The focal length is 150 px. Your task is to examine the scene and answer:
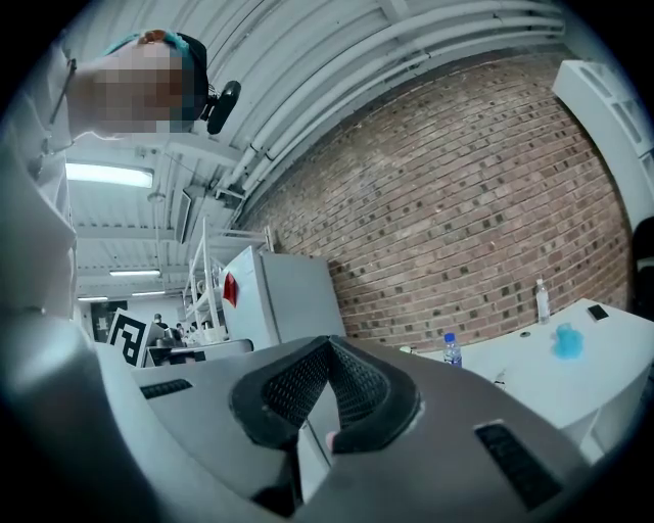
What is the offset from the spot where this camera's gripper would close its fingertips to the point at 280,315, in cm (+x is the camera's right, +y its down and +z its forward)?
(-19.6, 17.6, 52.2)

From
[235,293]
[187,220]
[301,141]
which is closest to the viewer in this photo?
[235,293]

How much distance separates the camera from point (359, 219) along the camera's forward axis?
0.97 metres

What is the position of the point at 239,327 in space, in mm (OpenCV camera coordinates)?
(-454, 338, 700)

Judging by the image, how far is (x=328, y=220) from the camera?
1.11 meters

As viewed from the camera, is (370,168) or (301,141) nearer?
(370,168)

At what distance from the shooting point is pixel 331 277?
3.630 feet

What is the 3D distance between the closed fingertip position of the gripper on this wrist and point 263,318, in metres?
0.55

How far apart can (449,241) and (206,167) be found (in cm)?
233.8

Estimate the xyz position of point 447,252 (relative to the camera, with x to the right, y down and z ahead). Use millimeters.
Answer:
(612, -46, 681)

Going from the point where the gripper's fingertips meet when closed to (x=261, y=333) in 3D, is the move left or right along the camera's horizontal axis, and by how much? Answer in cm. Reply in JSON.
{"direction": "left", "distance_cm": 26.9}

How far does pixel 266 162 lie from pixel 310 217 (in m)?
0.68

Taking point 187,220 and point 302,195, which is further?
point 187,220

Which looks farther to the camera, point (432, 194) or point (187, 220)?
point (187, 220)

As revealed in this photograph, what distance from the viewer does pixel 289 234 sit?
54.00 inches

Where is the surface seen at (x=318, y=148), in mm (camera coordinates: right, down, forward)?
(-83, -985, 1173)

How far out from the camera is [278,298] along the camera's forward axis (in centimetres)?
64.7

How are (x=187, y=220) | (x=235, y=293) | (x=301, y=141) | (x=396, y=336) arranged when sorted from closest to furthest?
(x=235, y=293) < (x=396, y=336) < (x=301, y=141) < (x=187, y=220)

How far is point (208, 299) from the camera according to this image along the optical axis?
85.7 cm

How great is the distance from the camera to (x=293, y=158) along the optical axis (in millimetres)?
1351

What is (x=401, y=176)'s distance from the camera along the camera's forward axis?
802mm

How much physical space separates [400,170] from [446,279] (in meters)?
0.68

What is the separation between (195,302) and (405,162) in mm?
2236

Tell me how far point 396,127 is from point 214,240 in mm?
1570

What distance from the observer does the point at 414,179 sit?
759mm

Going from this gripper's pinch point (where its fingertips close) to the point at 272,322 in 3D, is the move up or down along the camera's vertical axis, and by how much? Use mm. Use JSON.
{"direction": "down", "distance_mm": 193}

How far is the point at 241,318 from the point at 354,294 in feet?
2.23
